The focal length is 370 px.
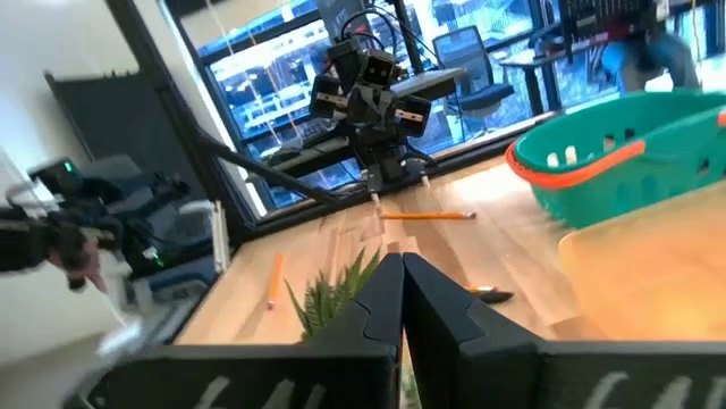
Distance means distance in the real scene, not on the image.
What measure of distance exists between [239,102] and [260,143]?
1.491 feet

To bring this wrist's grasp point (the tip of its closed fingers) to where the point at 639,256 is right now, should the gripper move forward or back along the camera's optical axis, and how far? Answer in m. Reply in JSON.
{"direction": "forward", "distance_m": 0.202}

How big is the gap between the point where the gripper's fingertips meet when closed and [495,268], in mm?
334

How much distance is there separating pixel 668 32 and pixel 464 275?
3023 millimetres

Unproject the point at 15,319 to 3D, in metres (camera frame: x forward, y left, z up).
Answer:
(2.669, 2.606, -0.837)

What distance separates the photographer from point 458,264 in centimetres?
44.7

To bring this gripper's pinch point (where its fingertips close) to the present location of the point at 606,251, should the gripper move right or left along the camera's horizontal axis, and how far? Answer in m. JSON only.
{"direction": "right", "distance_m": 0.187}

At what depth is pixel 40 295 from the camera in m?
2.639

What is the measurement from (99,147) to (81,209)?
2.646 meters

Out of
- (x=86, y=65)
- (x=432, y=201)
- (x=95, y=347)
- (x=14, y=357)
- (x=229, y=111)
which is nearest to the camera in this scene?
(x=432, y=201)

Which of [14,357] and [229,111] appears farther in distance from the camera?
[229,111]

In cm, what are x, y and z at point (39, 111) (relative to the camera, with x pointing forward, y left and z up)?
(260.2, 237.5, 66.9)

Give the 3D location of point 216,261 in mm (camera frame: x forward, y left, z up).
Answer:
(723, 305, -111)

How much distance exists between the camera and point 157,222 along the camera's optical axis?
2.929ft

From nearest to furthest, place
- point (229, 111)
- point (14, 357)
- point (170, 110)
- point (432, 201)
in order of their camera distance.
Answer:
point (432, 201) < point (170, 110) < point (14, 357) < point (229, 111)

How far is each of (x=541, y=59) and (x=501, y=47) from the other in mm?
1452

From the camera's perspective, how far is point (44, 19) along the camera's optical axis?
2839 millimetres

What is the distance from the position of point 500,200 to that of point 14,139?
3140 millimetres

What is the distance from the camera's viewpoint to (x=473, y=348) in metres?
0.057

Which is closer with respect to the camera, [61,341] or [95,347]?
[95,347]

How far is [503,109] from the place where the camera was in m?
3.357

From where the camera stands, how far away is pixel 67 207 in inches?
26.79

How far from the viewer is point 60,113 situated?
9.065 ft

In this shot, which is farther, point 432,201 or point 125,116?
point 125,116

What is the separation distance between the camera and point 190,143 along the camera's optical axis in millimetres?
736

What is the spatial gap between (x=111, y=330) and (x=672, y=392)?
3449mm

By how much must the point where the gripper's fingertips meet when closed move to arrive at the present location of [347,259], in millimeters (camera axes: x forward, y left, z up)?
(452, 45, -64)
